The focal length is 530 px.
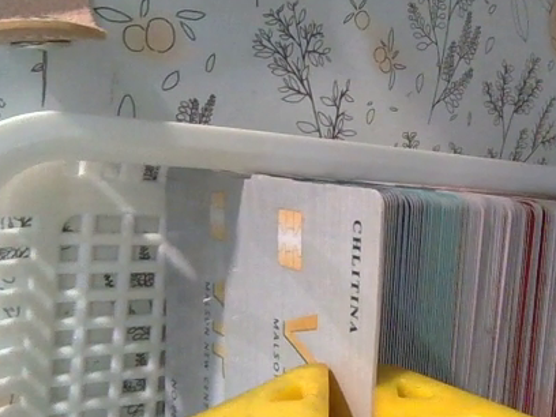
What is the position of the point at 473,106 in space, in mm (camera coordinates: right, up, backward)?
(73, 38, -191)

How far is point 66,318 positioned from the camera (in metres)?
0.142

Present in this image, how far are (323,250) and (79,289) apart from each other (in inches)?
3.01

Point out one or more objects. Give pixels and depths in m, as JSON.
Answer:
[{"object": "pale grey credit card", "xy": [312, 271], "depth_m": 0.097}, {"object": "white tray", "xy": [312, 142], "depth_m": 0.118}]

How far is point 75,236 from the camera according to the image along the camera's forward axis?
140 mm

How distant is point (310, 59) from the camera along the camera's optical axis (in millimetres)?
161

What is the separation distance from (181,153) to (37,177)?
47 mm

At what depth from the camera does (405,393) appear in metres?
0.080

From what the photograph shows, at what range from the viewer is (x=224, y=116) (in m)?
0.153

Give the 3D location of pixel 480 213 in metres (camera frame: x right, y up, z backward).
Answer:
(0.047, -0.001, -0.120)

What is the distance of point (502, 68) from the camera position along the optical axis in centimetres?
19.4

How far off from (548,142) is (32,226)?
191mm

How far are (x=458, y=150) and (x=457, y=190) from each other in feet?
0.193

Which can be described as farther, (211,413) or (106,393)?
(106,393)

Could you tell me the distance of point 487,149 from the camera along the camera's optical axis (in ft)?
0.646

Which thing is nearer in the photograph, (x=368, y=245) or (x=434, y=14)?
(x=368, y=245)

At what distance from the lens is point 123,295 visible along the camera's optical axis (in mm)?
147

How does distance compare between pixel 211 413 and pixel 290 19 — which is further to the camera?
pixel 290 19
